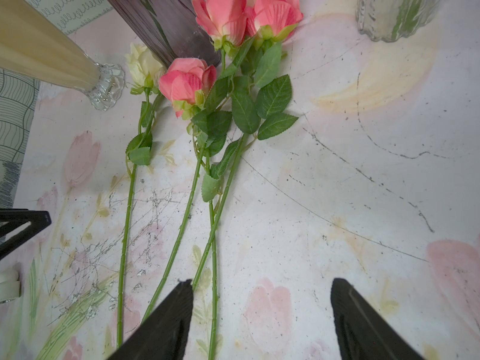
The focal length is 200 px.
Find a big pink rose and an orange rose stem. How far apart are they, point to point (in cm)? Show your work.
Big pink rose: at (185, 84), depth ≈ 25.7 cm
Orange rose stem: at (199, 158), depth ≈ 26.4 cm
Offset across the image ≈ 8.8 cm
Depth offset = 26.4 - 25.7 = 0.7 cm
Distance = √(offset across the image² + depth offset²) = √(8.8² + 0.7²) = 8.8 cm
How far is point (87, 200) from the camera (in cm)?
37.4
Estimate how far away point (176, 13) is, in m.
0.235
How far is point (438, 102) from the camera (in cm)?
19.1
